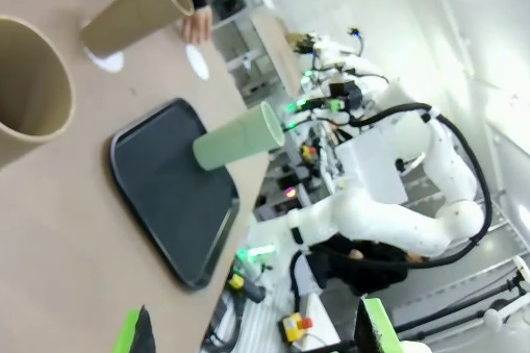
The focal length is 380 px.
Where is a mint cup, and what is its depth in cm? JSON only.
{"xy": [253, 132], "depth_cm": 66.4}
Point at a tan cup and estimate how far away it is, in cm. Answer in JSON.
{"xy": [1, 100], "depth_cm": 24.7}
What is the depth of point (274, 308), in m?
1.167
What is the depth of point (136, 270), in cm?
46.5
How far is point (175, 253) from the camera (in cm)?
55.0
